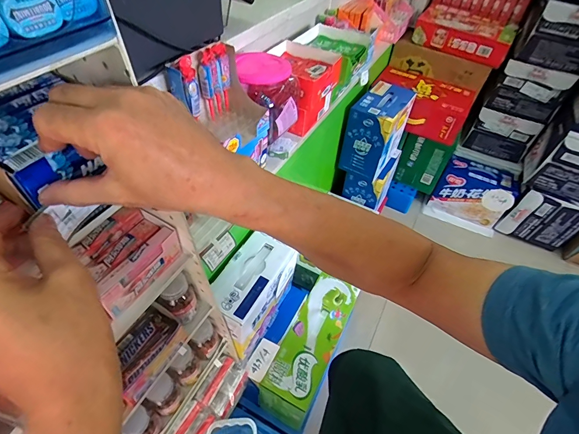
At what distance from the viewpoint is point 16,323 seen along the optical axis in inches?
7.31

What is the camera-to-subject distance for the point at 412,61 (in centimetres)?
126.9

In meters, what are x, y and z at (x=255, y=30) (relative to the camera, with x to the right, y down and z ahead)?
(-0.065, -0.363, 0.644)

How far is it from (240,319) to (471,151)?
132.2 cm

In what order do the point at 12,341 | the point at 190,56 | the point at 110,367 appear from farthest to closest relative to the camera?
the point at 190,56 > the point at 110,367 > the point at 12,341

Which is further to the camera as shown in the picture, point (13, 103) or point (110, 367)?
point (13, 103)

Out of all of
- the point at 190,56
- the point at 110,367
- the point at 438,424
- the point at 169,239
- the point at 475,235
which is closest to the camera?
the point at 110,367

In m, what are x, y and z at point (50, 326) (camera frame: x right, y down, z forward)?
(-0.140, 0.064, 0.194)

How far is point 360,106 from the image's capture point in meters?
1.014

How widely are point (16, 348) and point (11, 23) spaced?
18.2 cm

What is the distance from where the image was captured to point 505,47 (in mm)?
1135

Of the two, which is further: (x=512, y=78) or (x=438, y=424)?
(x=512, y=78)

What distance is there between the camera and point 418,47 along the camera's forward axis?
4.021ft

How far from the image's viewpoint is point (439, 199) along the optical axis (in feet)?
4.751

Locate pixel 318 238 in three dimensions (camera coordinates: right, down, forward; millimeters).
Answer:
(26, 19, 296)

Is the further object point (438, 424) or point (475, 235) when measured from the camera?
point (475, 235)

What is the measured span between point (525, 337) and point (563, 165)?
1.231 meters

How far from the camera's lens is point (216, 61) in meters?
0.515

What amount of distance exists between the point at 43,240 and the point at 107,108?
0.353 feet

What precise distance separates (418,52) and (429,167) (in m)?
0.437

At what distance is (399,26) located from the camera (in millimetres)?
1121

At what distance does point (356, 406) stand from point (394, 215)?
3.287 ft

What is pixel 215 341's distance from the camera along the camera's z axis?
58.5cm
